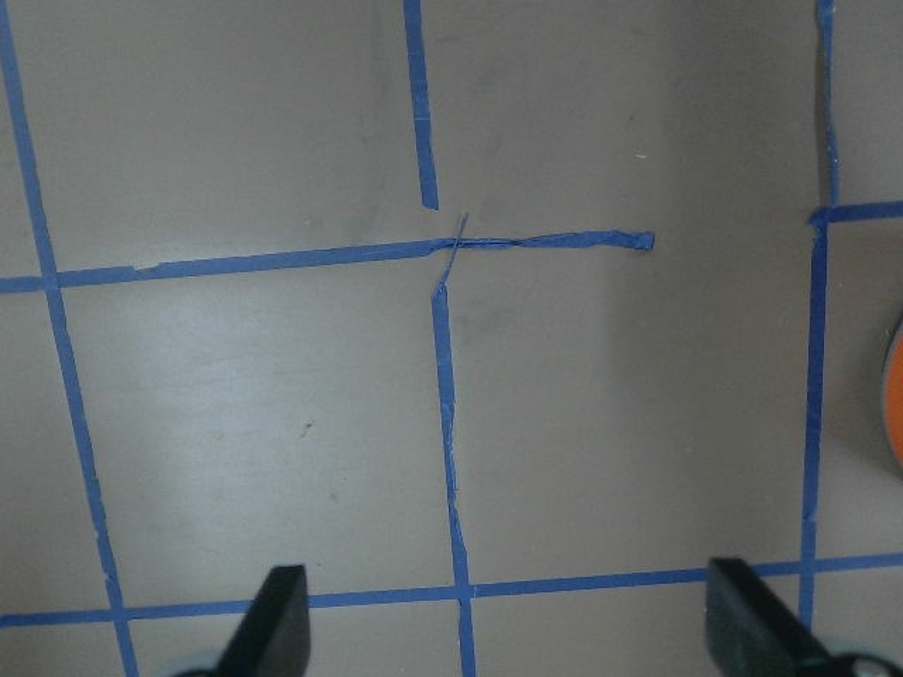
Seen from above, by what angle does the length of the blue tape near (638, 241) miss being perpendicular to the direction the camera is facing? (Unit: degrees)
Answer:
4
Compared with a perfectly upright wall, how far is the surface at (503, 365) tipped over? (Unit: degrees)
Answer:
90
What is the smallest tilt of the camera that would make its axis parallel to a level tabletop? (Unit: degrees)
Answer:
77
